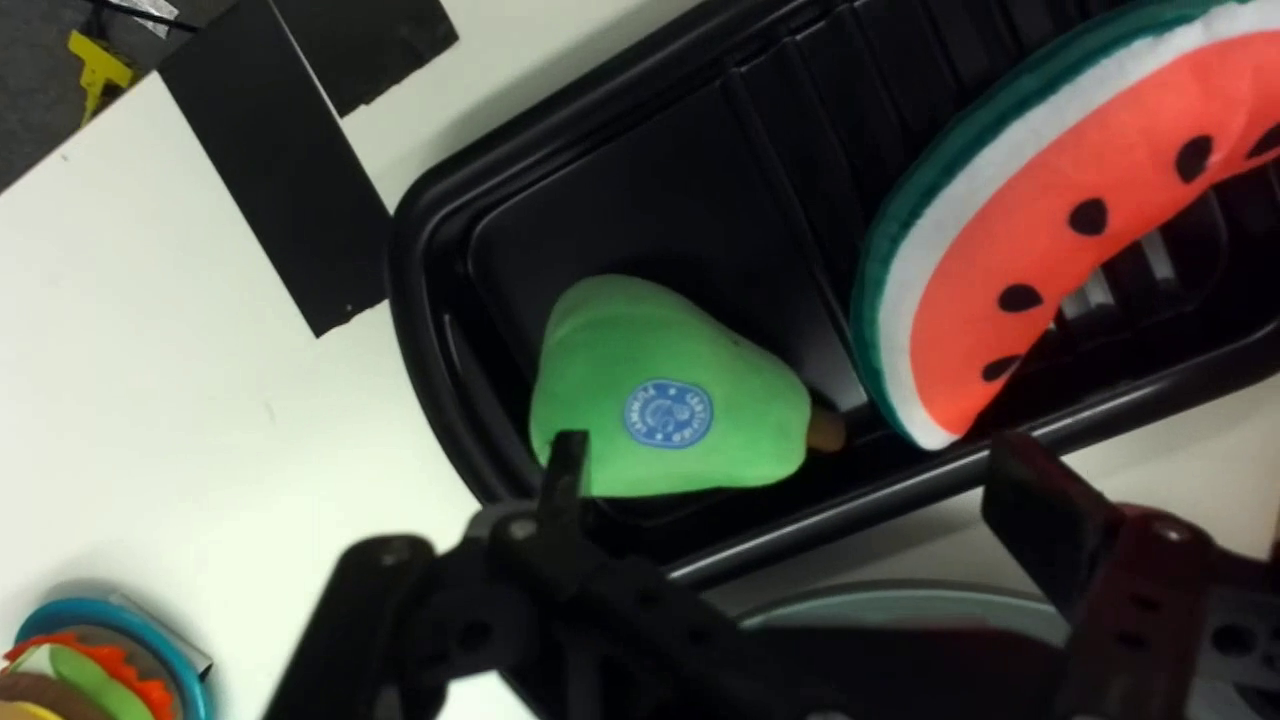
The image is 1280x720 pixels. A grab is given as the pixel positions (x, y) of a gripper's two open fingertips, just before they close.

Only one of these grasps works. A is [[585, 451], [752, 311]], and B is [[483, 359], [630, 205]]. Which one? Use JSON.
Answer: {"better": "A", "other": "slips"}

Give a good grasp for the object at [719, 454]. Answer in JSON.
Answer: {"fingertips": [[664, 505], [692, 252]]}

